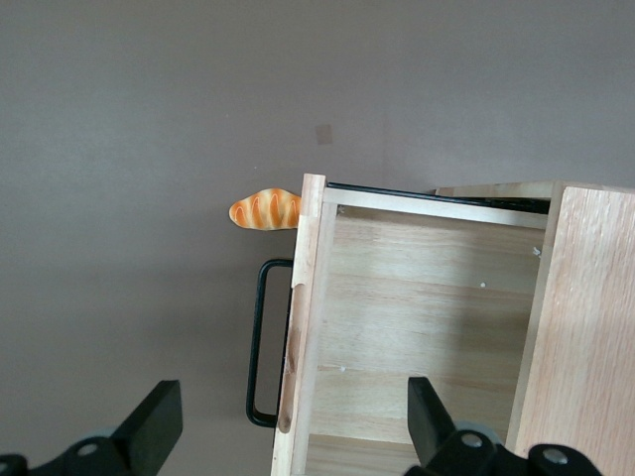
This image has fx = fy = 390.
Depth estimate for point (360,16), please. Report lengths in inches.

22.5 in.

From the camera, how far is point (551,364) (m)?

0.298 m.

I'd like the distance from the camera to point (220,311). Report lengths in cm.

62.9 cm.

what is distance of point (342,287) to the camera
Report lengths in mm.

409 mm.

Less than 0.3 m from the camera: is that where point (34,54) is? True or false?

False.

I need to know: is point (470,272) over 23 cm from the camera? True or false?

True.

